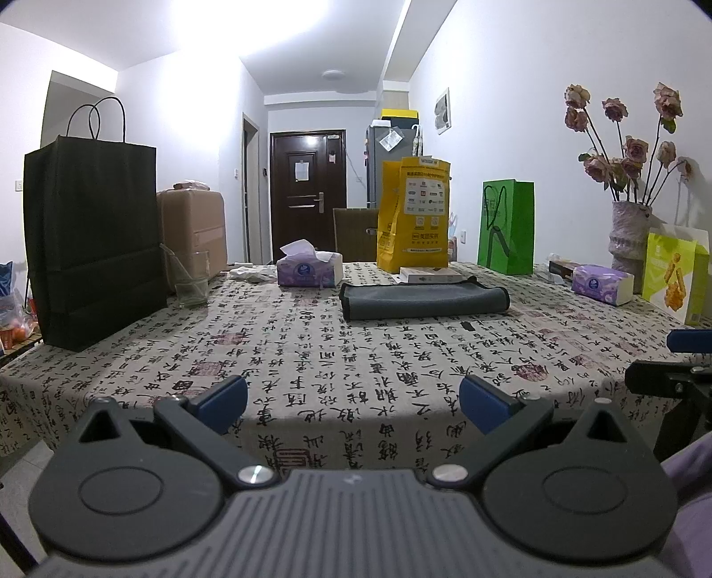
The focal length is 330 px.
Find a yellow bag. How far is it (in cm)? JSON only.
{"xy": [414, 211], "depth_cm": 82.1}
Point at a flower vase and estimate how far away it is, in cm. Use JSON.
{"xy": [631, 217], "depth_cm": 61.0}
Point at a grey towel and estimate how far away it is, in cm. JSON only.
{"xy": [364, 302], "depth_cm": 52.3}
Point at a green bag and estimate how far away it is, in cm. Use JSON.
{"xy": [507, 201], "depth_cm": 83.9}
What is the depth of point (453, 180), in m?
2.405
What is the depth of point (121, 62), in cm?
220.6
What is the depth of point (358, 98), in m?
4.392
